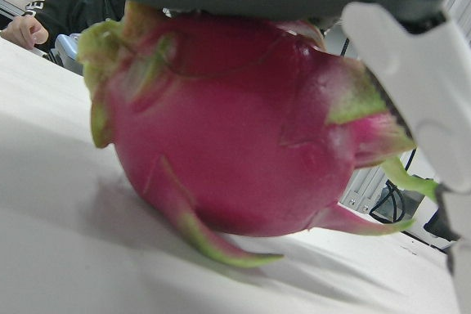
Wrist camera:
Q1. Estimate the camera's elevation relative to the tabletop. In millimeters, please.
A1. 61 mm.

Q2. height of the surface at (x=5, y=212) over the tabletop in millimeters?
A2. 0 mm.

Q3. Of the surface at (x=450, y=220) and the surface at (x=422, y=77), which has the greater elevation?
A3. The surface at (x=422, y=77).

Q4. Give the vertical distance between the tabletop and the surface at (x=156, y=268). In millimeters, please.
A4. 0 mm.

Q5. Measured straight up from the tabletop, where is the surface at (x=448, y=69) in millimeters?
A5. 86 mm.

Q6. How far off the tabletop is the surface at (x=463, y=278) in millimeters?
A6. 52 mm.

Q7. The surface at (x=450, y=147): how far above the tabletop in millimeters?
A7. 74 mm.

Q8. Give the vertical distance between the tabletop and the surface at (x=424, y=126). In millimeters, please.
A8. 75 mm.

